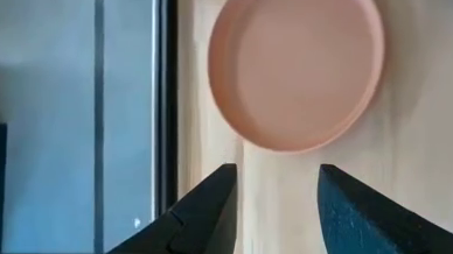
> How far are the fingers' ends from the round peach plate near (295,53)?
~283 mm.
